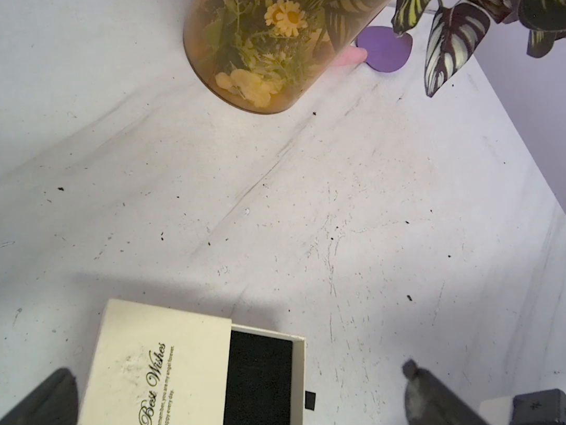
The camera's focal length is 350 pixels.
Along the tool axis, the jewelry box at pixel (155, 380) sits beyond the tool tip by 7.1 centimeters.
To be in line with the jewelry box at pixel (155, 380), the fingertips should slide 5.2 centimeters to the left.
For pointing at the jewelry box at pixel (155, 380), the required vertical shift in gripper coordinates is down.
